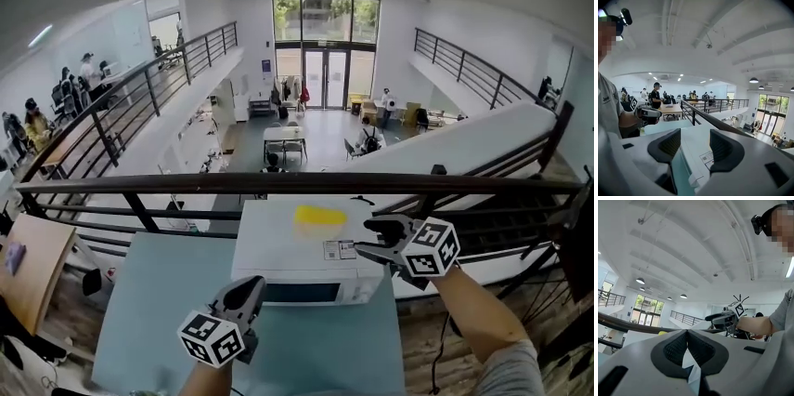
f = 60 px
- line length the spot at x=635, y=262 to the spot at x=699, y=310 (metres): 6.04
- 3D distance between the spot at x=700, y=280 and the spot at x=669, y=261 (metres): 2.57
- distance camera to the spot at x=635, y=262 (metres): 2.90
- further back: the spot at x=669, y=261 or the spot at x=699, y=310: spot at x=699, y=310
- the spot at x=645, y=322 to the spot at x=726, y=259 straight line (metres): 8.84
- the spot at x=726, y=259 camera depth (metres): 2.50
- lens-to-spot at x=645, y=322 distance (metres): 5.51
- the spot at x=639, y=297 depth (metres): 5.35
